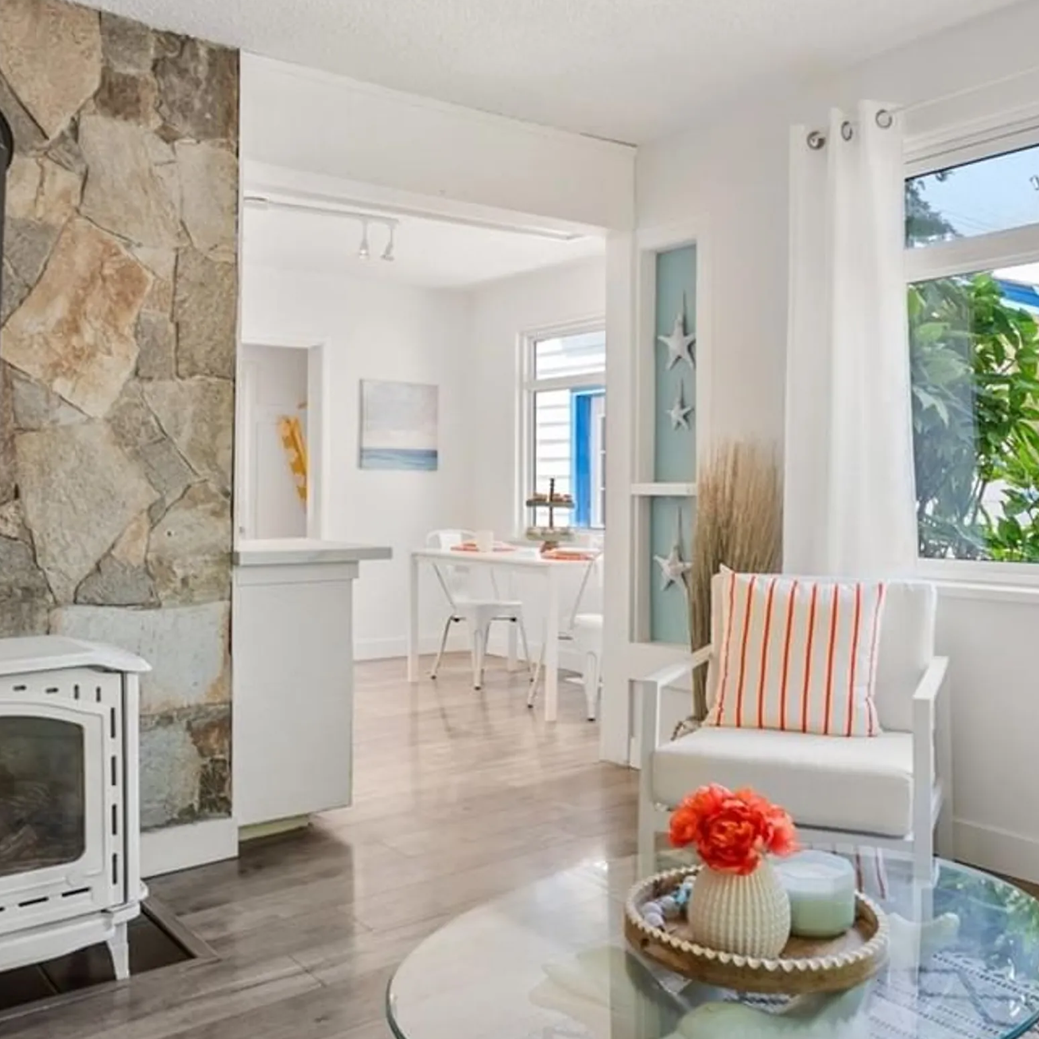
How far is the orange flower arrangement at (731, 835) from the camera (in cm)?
160.1
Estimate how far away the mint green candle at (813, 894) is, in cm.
165.8
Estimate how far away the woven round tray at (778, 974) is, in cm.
158.6
